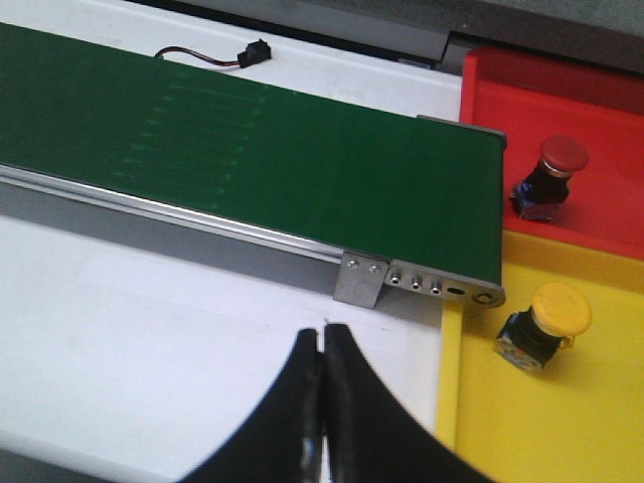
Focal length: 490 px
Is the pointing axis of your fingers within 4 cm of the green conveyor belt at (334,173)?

Yes.

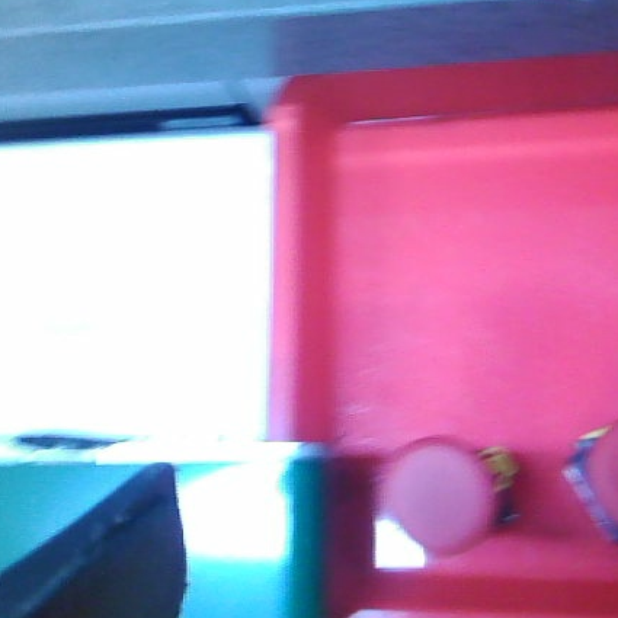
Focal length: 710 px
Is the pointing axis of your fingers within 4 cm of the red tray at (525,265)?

No.

